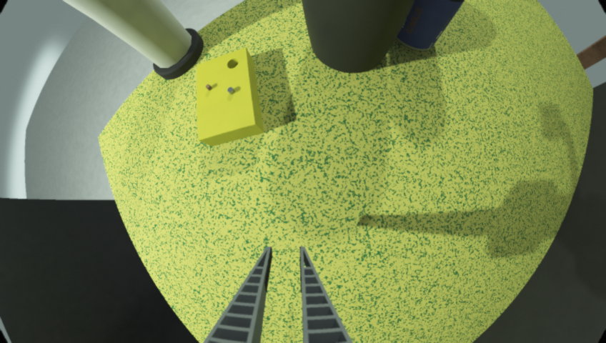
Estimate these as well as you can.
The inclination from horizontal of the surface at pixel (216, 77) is 0 deg.
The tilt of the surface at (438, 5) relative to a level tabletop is 90 deg.
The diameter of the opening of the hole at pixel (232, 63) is 1.5 centimetres.
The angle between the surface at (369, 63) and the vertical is 5 deg.
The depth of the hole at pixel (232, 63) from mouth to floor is 1.1 centimetres.
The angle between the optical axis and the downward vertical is 7 deg.
